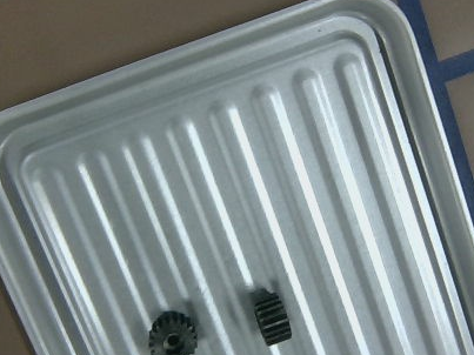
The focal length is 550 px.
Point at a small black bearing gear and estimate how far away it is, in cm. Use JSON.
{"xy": [272, 317], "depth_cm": 23.8}
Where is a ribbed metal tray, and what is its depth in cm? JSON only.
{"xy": [269, 153], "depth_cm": 24.9}
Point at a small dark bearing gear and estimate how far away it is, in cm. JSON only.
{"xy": [173, 335], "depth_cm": 24.4}
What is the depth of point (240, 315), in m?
0.26
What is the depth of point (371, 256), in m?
0.26
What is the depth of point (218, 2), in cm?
23.9
